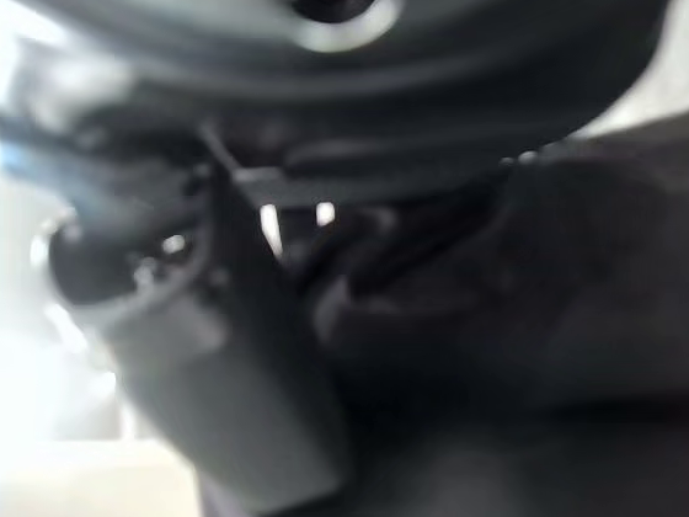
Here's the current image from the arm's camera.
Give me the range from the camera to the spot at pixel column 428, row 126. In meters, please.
Its depth is about 0.065 m.
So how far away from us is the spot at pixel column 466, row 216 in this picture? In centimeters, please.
10.1 cm, roughly.
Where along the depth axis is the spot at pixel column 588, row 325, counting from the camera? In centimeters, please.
About 8.3 cm from the camera.
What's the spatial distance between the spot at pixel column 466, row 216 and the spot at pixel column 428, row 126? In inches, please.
Around 1.7 in, point to point.
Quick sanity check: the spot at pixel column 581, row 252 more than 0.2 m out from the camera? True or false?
false
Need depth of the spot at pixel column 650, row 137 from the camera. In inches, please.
5.1 in, roughly.
